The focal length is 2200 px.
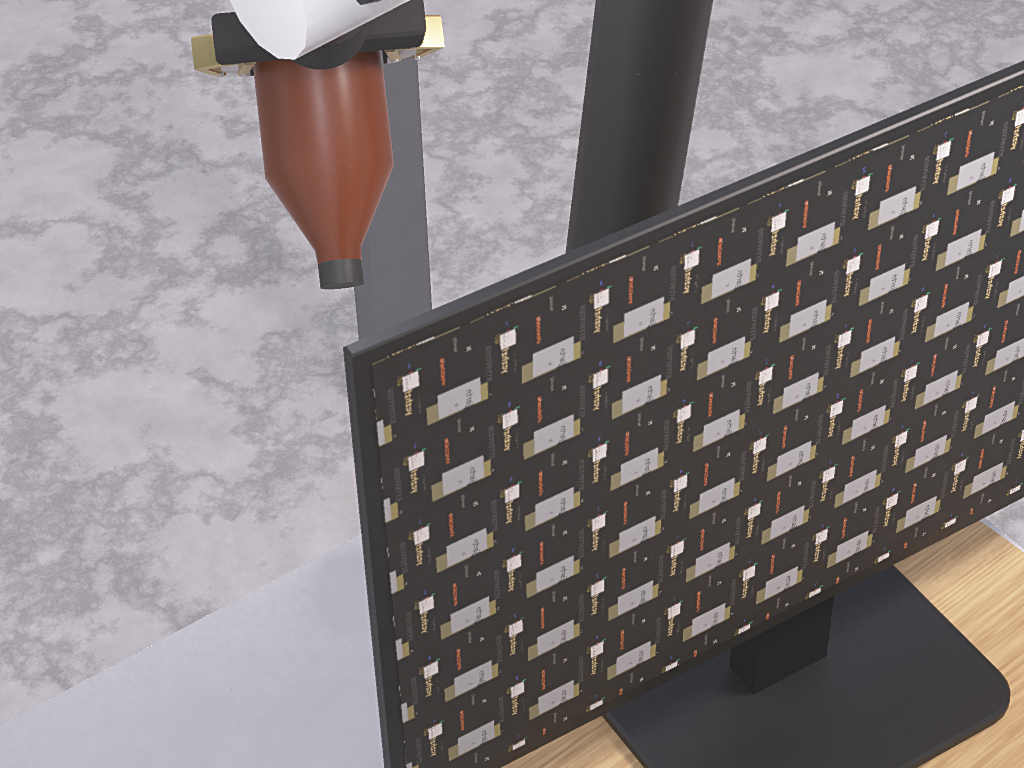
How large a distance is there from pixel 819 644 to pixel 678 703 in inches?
3.67

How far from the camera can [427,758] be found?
3.787 feet

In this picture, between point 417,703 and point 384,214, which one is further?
point 384,214

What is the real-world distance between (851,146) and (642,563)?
0.254 m

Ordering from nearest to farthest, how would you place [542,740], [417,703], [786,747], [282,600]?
[417,703]
[542,740]
[786,747]
[282,600]

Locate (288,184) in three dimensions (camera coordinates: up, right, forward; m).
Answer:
(0.133, -0.149, 1.466)

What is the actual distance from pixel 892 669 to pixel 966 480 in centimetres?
13.1

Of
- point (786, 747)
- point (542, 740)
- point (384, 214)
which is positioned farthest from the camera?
point (384, 214)

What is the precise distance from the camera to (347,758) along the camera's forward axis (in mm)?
1307

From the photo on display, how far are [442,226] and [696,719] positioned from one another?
70.83 inches

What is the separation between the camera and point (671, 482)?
1.124m

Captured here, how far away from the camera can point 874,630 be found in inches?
53.41

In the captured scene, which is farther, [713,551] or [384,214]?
[384,214]

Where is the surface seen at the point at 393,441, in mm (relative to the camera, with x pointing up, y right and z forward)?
(-26, -53, 987)

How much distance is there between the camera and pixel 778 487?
1181 mm

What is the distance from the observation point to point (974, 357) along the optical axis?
47.64 inches

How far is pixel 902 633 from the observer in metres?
1.355

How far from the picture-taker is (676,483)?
1.127m

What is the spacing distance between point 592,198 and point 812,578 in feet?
0.826

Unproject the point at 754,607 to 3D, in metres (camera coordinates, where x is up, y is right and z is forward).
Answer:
(-0.126, 0.137, 1.242)

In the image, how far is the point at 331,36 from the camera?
1.254 metres

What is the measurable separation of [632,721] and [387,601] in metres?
0.302

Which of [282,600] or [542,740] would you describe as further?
[282,600]
